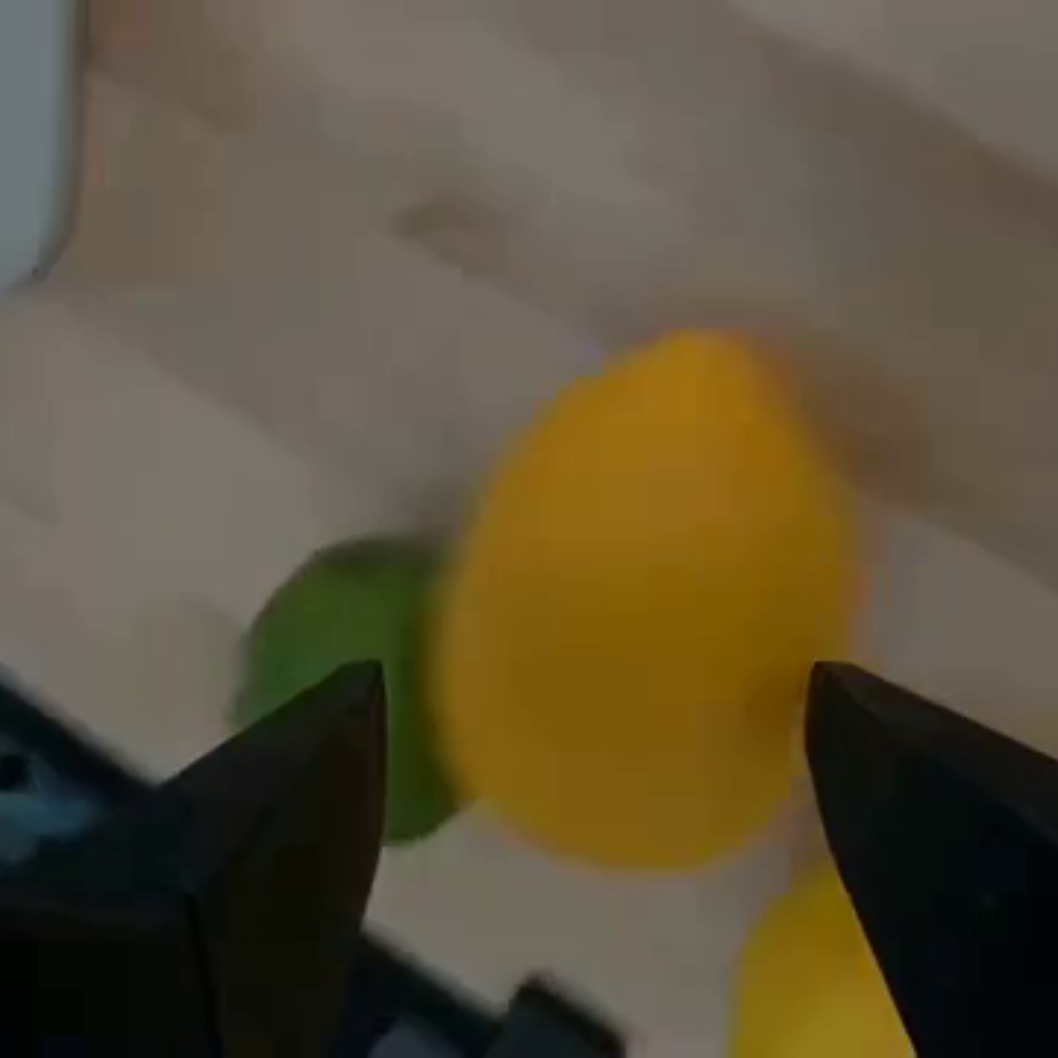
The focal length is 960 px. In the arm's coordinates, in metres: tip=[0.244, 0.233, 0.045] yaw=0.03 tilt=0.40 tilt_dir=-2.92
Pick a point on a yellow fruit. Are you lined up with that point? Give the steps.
Yellow fruit: pixel (648, 592)
Spot straight below the gripper: (637, 652)
Offset right in the picture ≈ 0.000 m
Offset up in the picture ≈ 0.008 m
Picture right, in the arm's axes = (cos(yaw), sin(yaw)) = (cos(0.03), sin(0.03)) = (1.000, 0.030)
Picture up, in the arm's axes = (-sin(yaw), cos(yaw)) = (-0.030, 1.000)
Move = offset right * picture right + offset up * picture up = 0.000 * (1.000, 0.030) + 0.008 * (-0.030, 1.000) = (0.000, 0.008) m
New position = tip + move = (0.244, 0.233) + (0.000, 0.008) = (0.244, 0.241) m
Length of the move = sqrt(0.000^2 + 0.008^2) = 0.008 m
Lined up (within 0.02 m)? 0.008 < 0.02, so yes
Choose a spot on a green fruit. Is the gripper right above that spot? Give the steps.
Green fruit: pixel (342, 615)
Spot straight below the gripper: (637, 652)
Offset right in the picture ≈ -0.053 m
Offset up in the picture ≈ -0.014 m (measured parallel to the ground, though from here the point appears above the landing spot)
Picture right, in the arm's axes = (cos(yaw), sin(yaw)) = (cos(0.03), sin(0.03)) = (1.000, 0.030)
Picture up, in the arm's axes = (-sin(yaw), cos(yaw)) = (-0.030, 1.000)
Move = offset right * picture right + offset up * picture up = -0.053 * (1.000, 0.030) + (-0.014) * (-0.030, 1.000) = (-0.053, -0.016) m
New position = tip + move = (0.244, 0.233) + (-0.053, -0.016) = (0.191, 0.217) m
Length of the move = sqrt((-0.053)^2 + (-0.016)^2) = 0.055 m
Lined up (within 0.02 m)? 0.055 >= 0.02, so no
